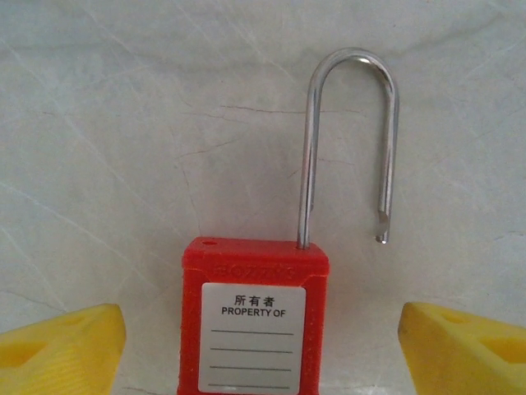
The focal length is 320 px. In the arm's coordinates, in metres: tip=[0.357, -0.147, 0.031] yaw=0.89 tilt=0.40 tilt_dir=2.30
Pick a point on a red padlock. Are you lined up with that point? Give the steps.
Red padlock: at (251, 330)
Spot straight below the gripper: (261, 320)
Offset right in the image ≈ -0.003 m
Offset up in the image ≈ 0.001 m
Image right, in the arm's axes = (cos(yaw), sin(yaw)) = (cos(0.89), sin(0.89)) = (0.629, 0.777)
Image up, in the arm's axes = (-sin(yaw), cos(yaw)) = (-0.777, 0.629)
Move = offset right × image right + offset up × image up = -0.003 × (0.629, 0.777) + 0.001 × (-0.777, 0.629) = (-0.003, -0.002) m
New position = tip + move = (0.357, -0.147) + (-0.003, -0.002) = (0.354, -0.149) m
Distance to move = √((-0.003)² + (-0.002)²) = 0.004 m
Lined up (within 0.02 m)? 0.004 < 0.02, so yes
